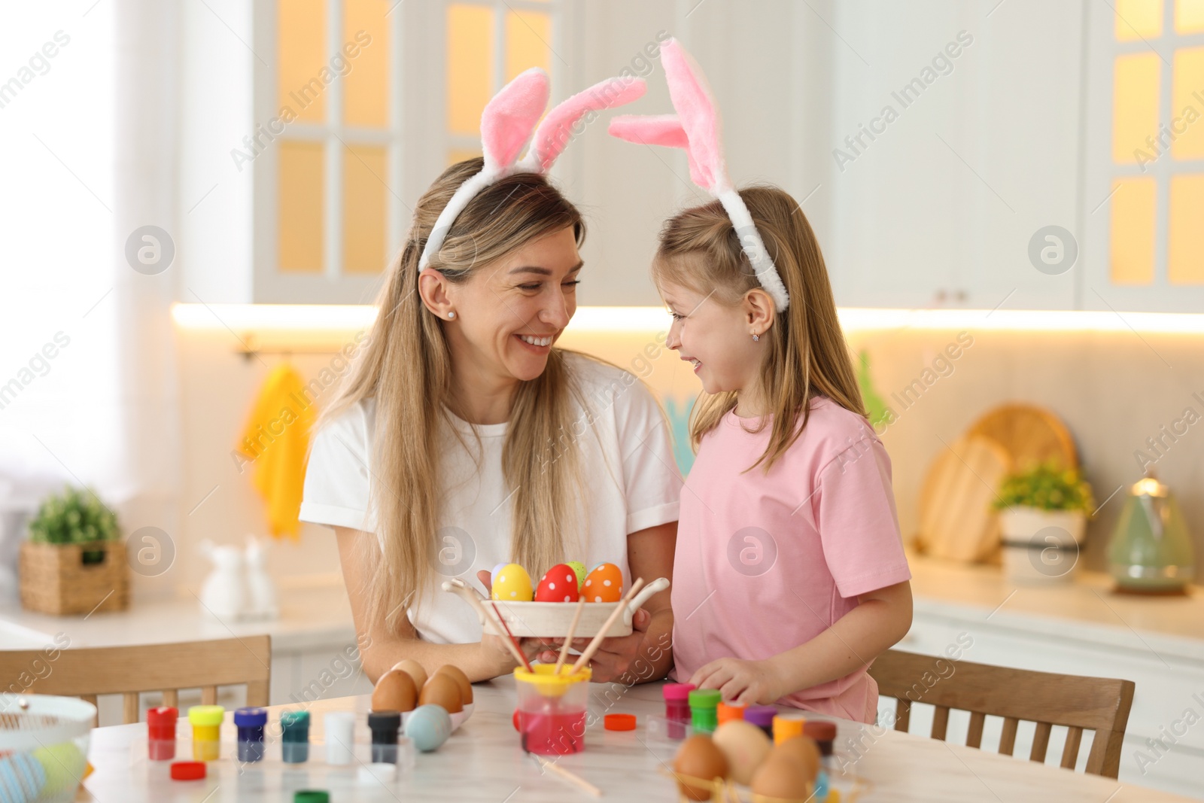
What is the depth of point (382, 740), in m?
1.160
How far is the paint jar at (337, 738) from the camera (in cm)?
115.0
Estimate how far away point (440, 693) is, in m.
1.226
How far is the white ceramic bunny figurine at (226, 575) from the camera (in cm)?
258.8
